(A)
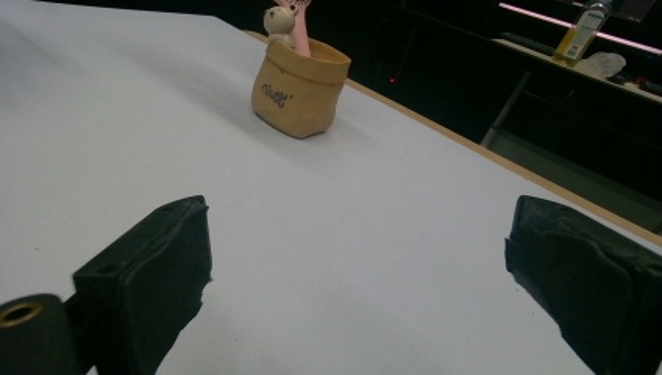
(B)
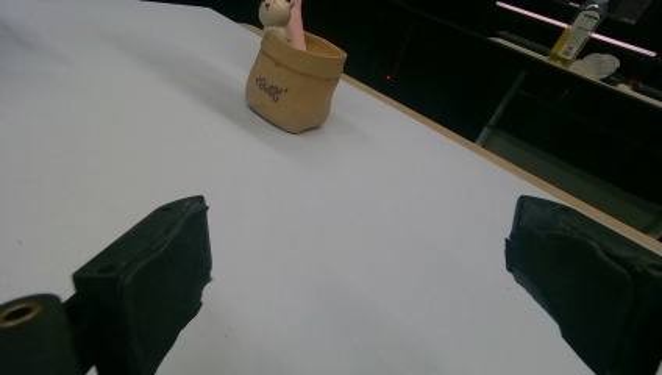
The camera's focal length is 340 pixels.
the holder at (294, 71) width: 3 in.
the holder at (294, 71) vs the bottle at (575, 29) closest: The holder.
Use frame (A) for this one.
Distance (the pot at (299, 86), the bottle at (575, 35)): 46 in.
